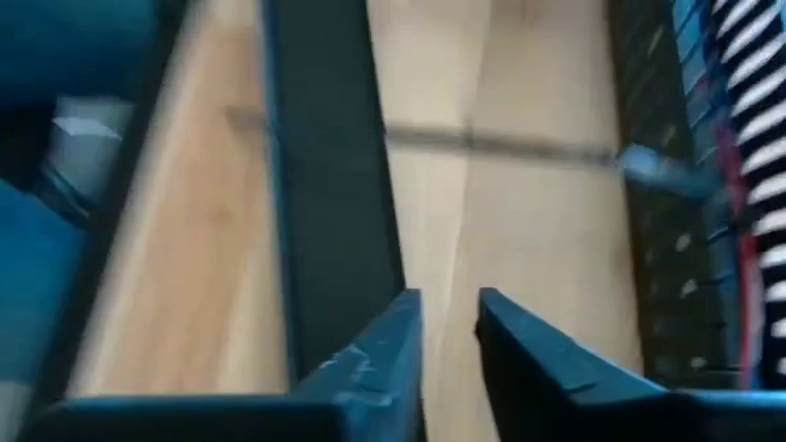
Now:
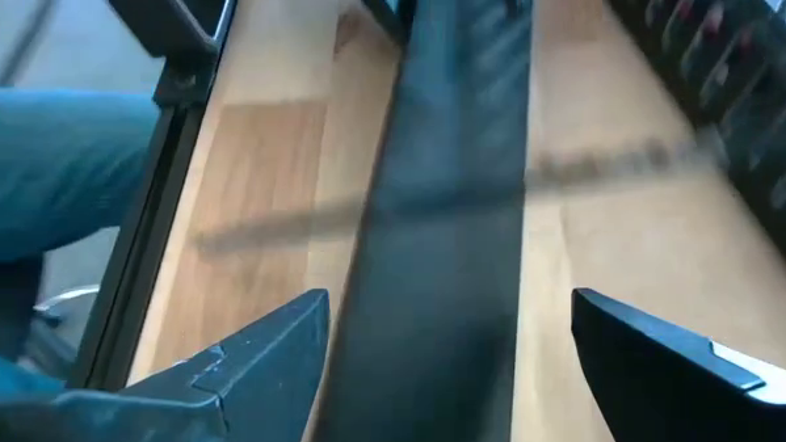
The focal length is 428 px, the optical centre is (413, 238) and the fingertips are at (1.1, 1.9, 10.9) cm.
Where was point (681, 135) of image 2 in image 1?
[610, 138]
